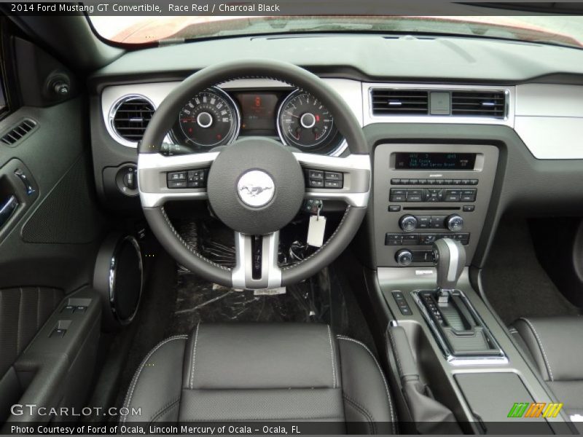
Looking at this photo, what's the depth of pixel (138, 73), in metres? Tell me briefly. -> It's roughly 1.247 m from the lens.
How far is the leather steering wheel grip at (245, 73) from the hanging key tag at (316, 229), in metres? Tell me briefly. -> It's about 0.311 m.
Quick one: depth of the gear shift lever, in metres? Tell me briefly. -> 1.229 m from the camera.
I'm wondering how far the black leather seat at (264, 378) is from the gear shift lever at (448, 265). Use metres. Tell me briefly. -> It comes to 0.425 m.
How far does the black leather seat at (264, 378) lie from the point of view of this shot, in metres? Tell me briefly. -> Depth: 1.081 m.
